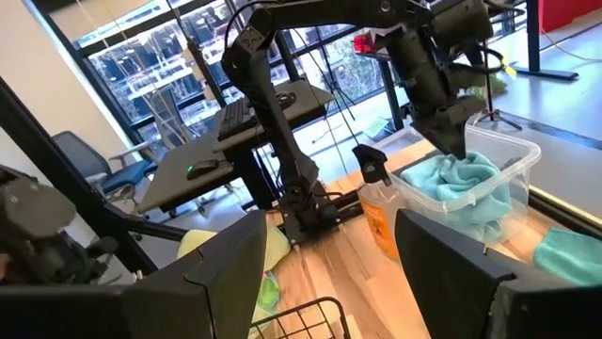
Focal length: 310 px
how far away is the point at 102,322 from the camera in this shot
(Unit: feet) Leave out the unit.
0.1
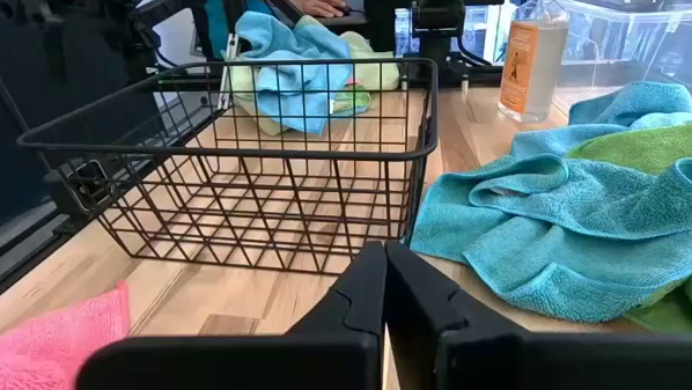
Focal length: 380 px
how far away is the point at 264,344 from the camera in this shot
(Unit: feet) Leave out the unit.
0.1
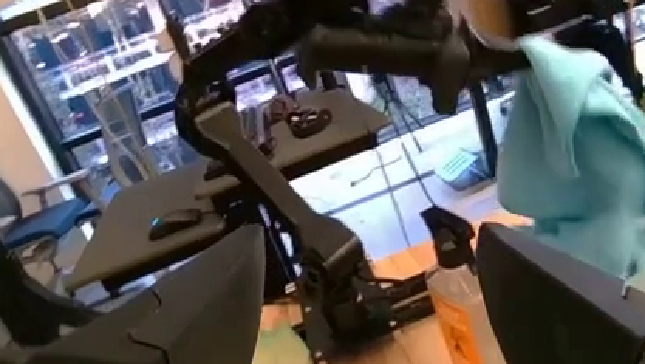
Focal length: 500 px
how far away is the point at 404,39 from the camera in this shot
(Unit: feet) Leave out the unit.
1.4
